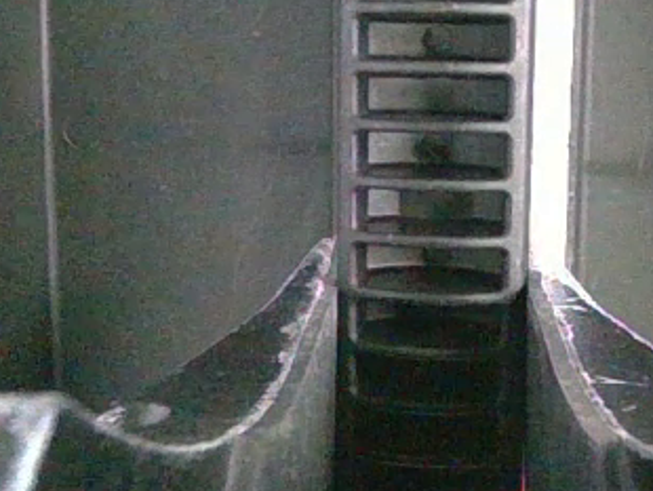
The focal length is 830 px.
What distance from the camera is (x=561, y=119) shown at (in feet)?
0.477

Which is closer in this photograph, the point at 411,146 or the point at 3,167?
the point at 411,146

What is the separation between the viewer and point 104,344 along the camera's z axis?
19.0 centimetres

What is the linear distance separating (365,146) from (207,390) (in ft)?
0.145

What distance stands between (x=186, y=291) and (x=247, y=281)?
0.045 feet

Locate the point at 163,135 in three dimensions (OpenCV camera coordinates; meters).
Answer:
(-0.034, -0.023, 0.179)

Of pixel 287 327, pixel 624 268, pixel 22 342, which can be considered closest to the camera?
pixel 287 327

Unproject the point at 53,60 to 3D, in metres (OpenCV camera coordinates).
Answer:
(-0.058, -0.040, 0.184)

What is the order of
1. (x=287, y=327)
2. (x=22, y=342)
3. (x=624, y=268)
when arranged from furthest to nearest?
1. (x=22, y=342)
2. (x=624, y=268)
3. (x=287, y=327)

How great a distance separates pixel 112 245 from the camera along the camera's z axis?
185 mm

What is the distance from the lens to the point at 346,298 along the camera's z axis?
0.113 m

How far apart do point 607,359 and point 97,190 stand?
0.128 metres

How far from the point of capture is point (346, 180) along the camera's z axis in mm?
114

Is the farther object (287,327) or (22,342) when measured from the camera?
(22,342)

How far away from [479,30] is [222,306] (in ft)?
0.297

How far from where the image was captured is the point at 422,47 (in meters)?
0.119

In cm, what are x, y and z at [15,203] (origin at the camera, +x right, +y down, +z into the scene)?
(-6.4, -0.9, 18.2)

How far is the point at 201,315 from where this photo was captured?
183mm

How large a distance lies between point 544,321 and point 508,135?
1.05 inches

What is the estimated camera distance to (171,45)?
175 millimetres

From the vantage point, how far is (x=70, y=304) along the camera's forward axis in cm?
19.0

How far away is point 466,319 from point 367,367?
1.9cm

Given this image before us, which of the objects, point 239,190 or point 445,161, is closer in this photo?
point 445,161
